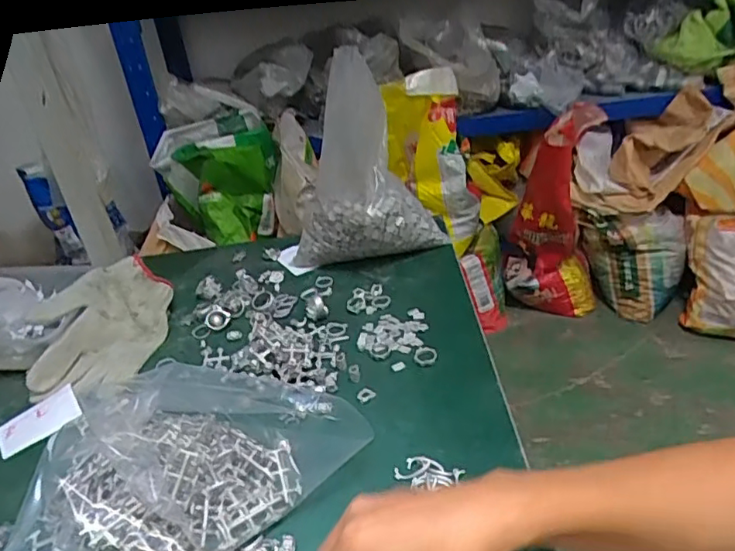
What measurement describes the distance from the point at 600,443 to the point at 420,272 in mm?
973

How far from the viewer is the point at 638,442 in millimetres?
1427

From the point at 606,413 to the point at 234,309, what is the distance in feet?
3.74

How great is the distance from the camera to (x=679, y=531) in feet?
1.06

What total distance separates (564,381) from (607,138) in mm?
727

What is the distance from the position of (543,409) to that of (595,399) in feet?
0.48

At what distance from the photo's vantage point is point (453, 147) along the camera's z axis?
5.336ft

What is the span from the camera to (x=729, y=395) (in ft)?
4.86

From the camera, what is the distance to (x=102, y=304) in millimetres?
658

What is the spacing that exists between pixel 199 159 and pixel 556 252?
3.442ft

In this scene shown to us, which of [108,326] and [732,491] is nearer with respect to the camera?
[732,491]

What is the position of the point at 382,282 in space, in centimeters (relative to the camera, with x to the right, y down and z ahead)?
(1.8, 0.9, 69.1)

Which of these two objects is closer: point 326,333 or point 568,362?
point 326,333

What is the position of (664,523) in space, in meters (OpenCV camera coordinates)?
(0.165, 0.138, 0.323)

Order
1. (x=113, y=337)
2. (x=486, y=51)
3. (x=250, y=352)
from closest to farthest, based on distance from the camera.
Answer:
(x=250, y=352) < (x=113, y=337) < (x=486, y=51)

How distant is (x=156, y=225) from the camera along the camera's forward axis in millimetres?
1622

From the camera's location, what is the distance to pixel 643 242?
1.72 metres

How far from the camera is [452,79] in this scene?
58.54 inches

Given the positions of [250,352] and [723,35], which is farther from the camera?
[723,35]

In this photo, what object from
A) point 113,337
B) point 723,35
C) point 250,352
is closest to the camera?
point 250,352

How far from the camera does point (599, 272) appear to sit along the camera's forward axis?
180.6 centimetres

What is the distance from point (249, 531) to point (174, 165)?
1284 millimetres

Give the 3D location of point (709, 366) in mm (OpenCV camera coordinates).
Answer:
(926, 246, 1578)
